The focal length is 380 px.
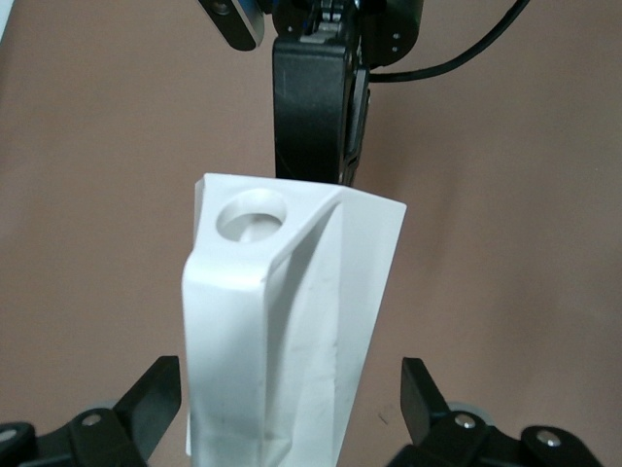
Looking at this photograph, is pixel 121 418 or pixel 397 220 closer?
pixel 121 418

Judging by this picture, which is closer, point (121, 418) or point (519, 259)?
point (121, 418)

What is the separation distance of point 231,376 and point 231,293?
0.033 meters

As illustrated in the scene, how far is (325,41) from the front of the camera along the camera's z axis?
0.185 m

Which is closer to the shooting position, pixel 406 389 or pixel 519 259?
pixel 406 389

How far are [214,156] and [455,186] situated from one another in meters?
0.329

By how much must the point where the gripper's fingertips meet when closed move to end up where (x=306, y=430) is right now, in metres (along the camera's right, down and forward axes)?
(0.007, 0.027, 0.009)

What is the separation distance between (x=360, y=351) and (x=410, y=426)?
0.051 metres

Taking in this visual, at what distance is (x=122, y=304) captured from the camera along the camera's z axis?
52.2cm

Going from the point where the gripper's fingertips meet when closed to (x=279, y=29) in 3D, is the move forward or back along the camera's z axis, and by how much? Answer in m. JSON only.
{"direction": "forward", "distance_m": 0.071}

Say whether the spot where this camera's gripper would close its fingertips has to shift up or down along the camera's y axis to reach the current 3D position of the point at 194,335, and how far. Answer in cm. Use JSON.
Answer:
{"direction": "up", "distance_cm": 3.0}

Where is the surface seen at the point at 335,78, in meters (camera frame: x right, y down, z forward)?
(0.011, -0.078, 0.185)

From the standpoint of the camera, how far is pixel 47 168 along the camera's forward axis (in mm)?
522

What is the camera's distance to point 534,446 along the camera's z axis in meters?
0.094

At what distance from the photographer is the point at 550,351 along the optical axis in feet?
1.657

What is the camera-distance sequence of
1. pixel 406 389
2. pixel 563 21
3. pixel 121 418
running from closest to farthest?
pixel 121 418 → pixel 406 389 → pixel 563 21

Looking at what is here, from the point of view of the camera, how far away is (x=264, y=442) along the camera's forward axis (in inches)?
6.08

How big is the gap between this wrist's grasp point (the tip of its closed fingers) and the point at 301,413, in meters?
0.018

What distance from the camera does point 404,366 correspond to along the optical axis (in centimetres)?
14.5

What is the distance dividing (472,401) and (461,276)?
17.1cm

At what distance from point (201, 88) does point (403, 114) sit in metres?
0.278

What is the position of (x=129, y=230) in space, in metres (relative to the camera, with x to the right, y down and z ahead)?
(-0.255, -0.011, 0.520)

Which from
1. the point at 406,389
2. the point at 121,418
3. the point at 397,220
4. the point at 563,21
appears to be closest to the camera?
the point at 121,418

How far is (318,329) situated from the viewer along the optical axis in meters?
0.157

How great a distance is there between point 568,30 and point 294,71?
0.507 meters

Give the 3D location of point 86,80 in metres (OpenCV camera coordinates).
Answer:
(-0.317, -0.218, 0.518)

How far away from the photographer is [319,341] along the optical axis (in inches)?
6.29
